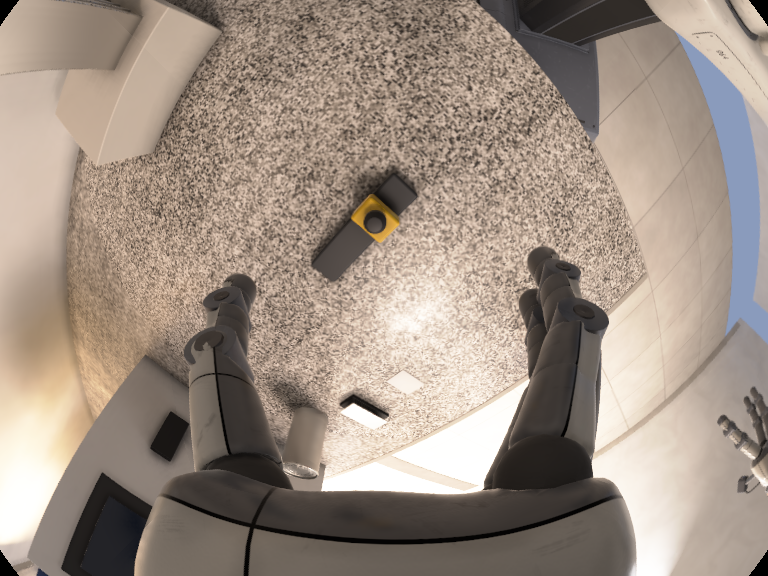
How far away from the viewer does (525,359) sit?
39.9 centimetres

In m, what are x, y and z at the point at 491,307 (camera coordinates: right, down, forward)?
(0.142, 0.026, 0.352)

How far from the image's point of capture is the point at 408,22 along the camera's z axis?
0.629 feet

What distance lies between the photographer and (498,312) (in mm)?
356

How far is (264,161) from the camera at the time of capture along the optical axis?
0.879 ft

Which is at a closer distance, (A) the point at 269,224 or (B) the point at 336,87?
(B) the point at 336,87

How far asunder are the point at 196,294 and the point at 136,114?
0.268 metres

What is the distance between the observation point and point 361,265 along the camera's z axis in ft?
1.076

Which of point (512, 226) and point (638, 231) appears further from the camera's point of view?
point (638, 231)

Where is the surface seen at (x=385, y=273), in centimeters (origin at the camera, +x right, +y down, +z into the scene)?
(0.2, -1.7, 33.2)

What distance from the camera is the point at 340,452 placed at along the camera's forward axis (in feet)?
1.813

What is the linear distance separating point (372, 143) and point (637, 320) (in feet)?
7.070

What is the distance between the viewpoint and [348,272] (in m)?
0.333

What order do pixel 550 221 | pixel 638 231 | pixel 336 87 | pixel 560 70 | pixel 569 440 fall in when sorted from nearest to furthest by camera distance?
pixel 569 440
pixel 336 87
pixel 550 221
pixel 560 70
pixel 638 231

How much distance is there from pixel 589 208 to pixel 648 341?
89.31 inches

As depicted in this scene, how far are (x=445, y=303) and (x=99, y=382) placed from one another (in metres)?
1.082

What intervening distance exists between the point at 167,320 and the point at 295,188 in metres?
0.341

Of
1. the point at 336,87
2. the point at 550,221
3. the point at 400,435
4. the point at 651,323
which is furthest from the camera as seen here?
the point at 651,323

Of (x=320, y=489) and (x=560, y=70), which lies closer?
(x=320, y=489)

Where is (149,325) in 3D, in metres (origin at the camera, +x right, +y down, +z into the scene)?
(-0.441, 0.071, 0.394)

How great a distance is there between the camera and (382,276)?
0.334m

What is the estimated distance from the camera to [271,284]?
0.344 metres

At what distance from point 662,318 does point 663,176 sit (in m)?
1.133
